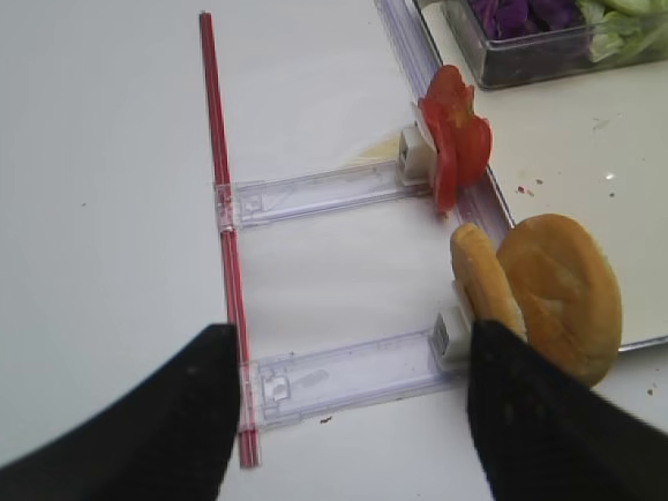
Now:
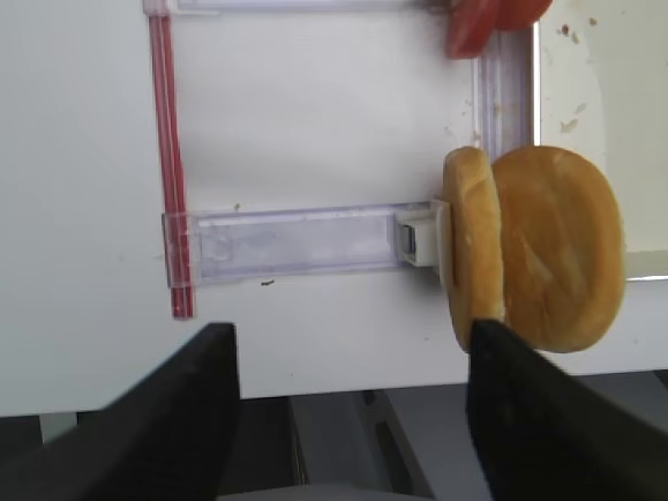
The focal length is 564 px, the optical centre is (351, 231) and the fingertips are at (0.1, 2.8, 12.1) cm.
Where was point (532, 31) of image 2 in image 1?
[487, 173]
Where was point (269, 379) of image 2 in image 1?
out of view
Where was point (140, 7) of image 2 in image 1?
[214, 230]
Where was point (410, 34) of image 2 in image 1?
[408, 212]
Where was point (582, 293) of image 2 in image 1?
[582, 291]
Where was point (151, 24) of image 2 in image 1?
[222, 238]
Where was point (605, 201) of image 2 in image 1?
[570, 223]
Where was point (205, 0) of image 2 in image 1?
[259, 215]
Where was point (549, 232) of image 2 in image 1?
[544, 271]
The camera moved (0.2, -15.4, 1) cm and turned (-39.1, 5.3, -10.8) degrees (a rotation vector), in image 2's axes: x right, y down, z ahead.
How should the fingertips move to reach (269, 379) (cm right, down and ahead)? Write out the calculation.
Match in image 1: out of view, so can't triangulate
Estimated depth ≈ 31.0 cm
Right of the camera = (x - centre x) * depth / focal length = (269 - 351) * 31.0 / 564 = -4.5 cm
Down from the camera = (y - centre y) * depth / focal length = (379 - 231) * 31.0 / 564 = 8.1 cm
Offset = (right, down, depth) - fingertips = (-4.5, 8.1, 31.0) - (0.1, 2.8, 12.1) = (-4.6, 5.3, 18.9) cm
Between the fingers? no
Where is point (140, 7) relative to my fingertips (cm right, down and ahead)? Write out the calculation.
Match in image 1: (214, 230)
Lens distortion: small
With the camera's turn undone = (214, 230) rotated by (39.1, -5.3, 10.8) degrees = (151, -283)
Shift in y = -283 - 7 = -290 px
Pixels from centre = -283 - 231 = -514 px
Depth = (focal length * move down - pixels from centre * move ahead) / shift = (564 * (-15.4) - (-514) * 1) / (-290) = (-8685.6 - (-514)) / (-290) = -8171.6 / (-290) = 28.2 cm
Right of the camera ≈ -10.4 cm
Down from the camera ≈ -11.1 cm
Offset = (right, down, depth) - fingertips = (-10.4, -11.1, 28.2) - (0.1, 2.8, 12.1) = (-10.5, -13.9, 16.1) cm
Between the fingers? no
